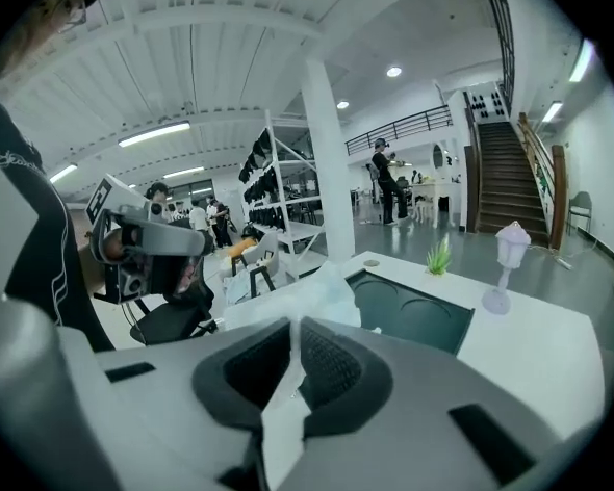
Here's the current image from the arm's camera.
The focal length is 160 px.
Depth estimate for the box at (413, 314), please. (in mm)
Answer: 214
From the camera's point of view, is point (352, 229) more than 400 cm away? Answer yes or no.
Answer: No
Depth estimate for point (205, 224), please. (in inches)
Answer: 140.7
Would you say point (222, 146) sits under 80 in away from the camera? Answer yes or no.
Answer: No
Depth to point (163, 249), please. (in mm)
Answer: 118
